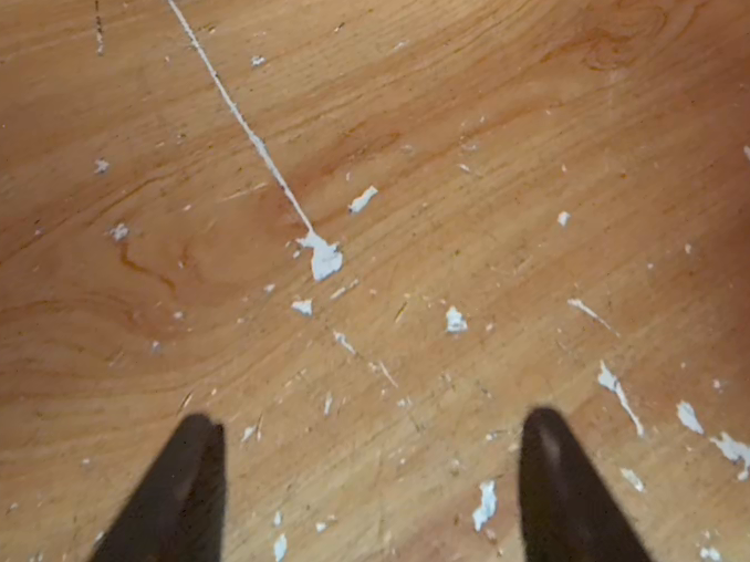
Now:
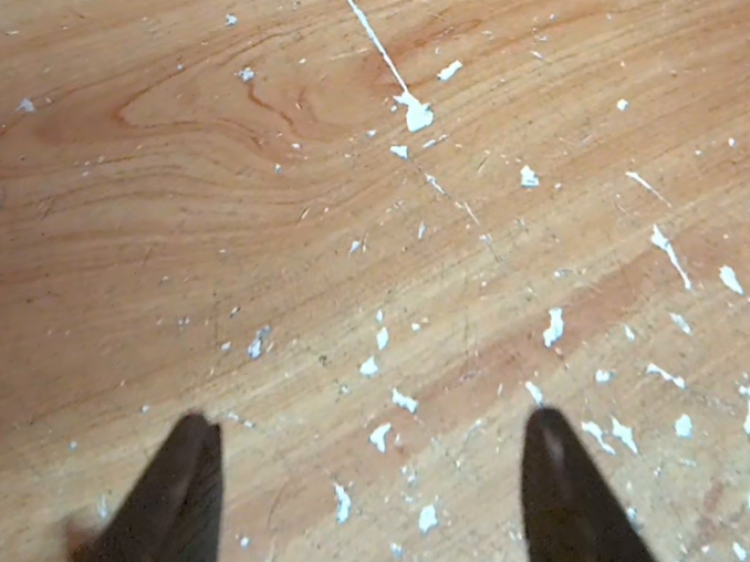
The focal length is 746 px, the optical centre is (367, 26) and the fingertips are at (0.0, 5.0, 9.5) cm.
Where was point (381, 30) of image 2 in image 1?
[281, 158]
